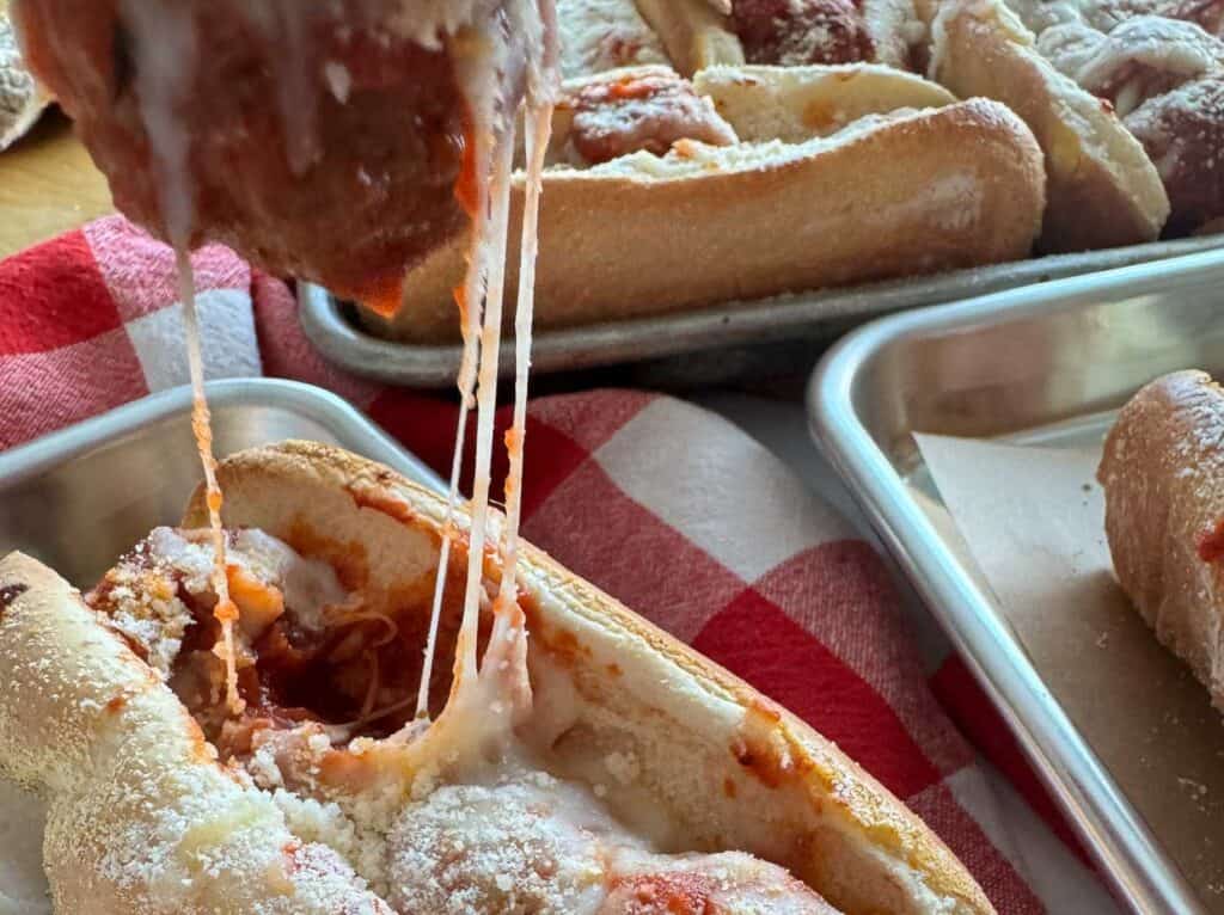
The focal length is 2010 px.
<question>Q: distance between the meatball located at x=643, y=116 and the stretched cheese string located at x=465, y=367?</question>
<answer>Roughly 18.3 centimeters</answer>
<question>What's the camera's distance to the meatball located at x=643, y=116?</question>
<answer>Roughly 48.6 centimeters</answer>
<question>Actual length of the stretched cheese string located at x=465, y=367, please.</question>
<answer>Roughly 9.6 centimeters</answer>
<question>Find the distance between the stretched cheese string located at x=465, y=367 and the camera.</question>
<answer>Roughly 31.9 centimeters</answer>
